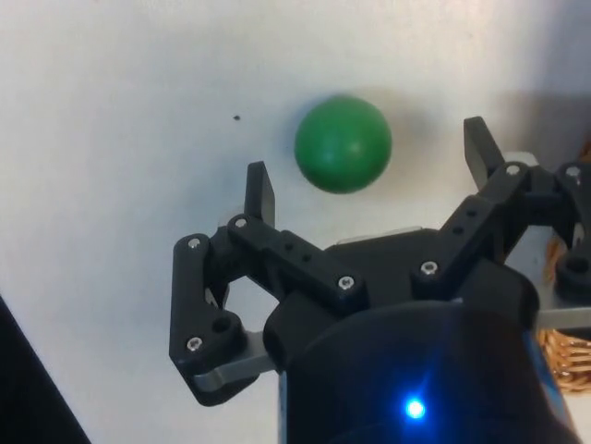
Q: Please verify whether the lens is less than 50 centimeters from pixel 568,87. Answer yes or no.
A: Yes
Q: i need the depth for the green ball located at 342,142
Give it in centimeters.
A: Around 23.6 centimeters
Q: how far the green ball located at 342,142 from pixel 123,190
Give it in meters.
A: Around 0.132 meters
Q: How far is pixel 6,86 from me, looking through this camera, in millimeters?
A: Around 266 millimeters
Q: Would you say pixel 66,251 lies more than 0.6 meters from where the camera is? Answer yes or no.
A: No
